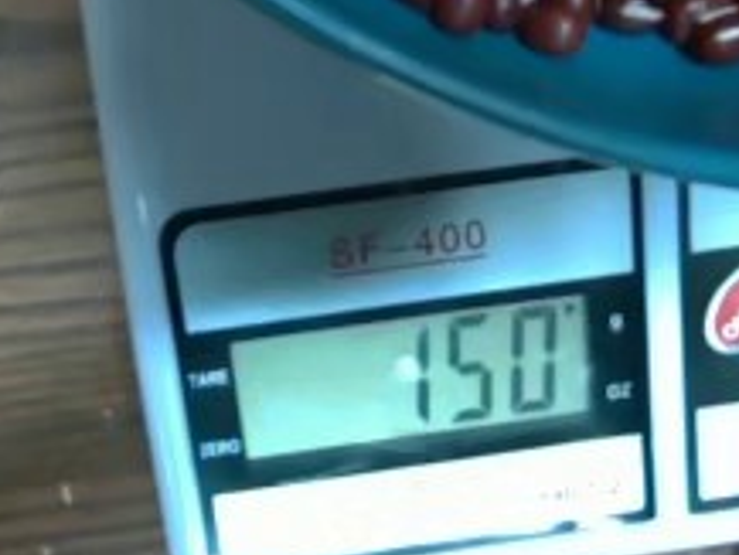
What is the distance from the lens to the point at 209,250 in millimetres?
156

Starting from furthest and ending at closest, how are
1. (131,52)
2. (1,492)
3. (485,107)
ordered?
(1,492)
(131,52)
(485,107)

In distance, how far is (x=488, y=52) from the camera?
128mm

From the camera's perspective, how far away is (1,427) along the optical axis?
0.564 feet

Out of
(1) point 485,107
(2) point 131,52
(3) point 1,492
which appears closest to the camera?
(1) point 485,107

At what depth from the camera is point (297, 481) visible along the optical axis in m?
0.162

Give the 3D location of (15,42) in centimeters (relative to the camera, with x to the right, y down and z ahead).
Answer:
(-5.4, -3.6, 17.1)

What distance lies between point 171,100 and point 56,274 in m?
0.037

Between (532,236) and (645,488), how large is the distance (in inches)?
1.70

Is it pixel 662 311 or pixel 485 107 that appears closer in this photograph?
pixel 485 107

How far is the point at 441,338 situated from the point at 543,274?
0.057 ft

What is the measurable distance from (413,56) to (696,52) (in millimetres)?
68

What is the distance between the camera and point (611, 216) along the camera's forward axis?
0.161 metres

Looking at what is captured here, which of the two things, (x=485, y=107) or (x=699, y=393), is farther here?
(x=699, y=393)

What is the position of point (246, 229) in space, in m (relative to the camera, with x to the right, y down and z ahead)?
(-0.017, -0.006, 0.156)

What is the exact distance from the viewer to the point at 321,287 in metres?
0.158

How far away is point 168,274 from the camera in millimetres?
155

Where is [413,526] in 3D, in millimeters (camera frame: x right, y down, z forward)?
(7, 38, 165)

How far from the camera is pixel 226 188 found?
0.155 m

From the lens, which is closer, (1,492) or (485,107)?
(485,107)

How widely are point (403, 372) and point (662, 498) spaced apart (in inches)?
1.79

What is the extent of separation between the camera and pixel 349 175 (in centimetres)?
15.6
